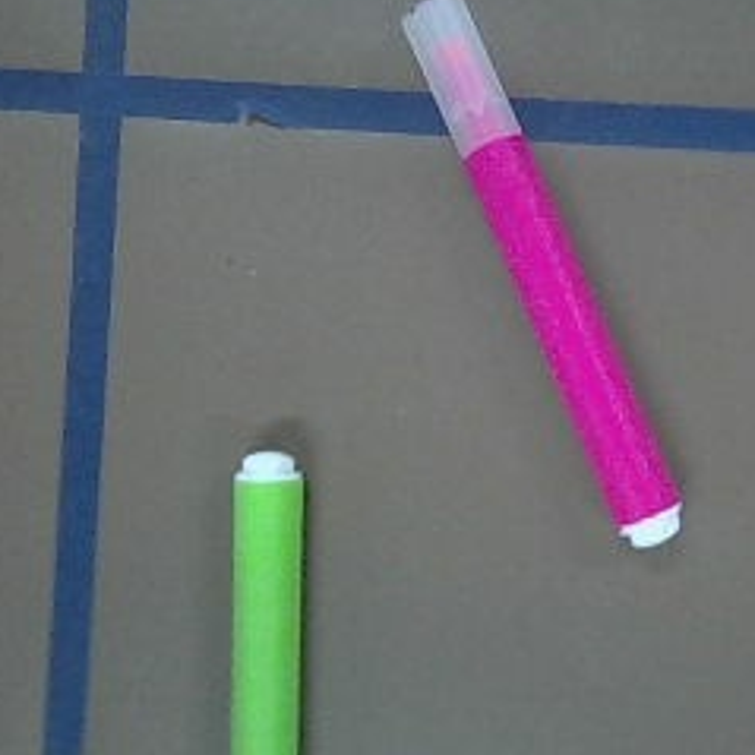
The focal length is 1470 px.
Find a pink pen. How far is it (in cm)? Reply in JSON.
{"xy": [585, 364], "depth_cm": 33.5}
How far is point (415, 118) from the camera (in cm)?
34.7
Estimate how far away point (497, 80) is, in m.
0.338
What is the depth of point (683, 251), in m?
0.342
